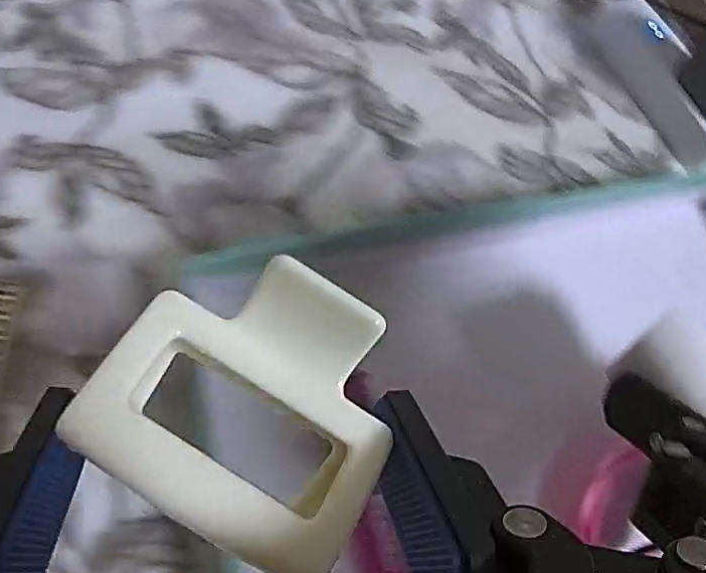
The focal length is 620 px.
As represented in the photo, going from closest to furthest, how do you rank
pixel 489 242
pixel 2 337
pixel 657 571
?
pixel 657 571 < pixel 2 337 < pixel 489 242

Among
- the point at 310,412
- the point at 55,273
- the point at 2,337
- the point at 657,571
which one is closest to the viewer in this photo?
the point at 657,571

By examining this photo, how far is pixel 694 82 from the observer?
11.71 inches

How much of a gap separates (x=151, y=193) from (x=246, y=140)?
47 millimetres

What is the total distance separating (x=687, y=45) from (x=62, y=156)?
401 millimetres

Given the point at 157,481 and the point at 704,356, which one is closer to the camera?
the point at 157,481

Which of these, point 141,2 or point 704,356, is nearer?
point 704,356

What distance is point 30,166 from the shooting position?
21.9 centimetres

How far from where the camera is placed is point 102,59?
0.246 meters

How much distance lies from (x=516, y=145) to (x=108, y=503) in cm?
23.4

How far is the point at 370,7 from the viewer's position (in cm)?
30.1

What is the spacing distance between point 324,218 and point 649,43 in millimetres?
231

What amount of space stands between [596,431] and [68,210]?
226 millimetres

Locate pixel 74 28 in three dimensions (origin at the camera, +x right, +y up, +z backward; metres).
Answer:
(-0.127, 0.121, -0.250)

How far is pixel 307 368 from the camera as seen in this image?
0.110 m

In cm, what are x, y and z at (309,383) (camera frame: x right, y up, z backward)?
(-0.8, -1.7, -11.0)

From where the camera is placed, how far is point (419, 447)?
0.101 m

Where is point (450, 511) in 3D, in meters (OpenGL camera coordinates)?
(0.015, -0.032, -0.085)

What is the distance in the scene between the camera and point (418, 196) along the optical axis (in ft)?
0.854

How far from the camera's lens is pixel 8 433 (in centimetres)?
18.0

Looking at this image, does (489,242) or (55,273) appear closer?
(55,273)

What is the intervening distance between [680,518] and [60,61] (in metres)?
0.282

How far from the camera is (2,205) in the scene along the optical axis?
20.9cm
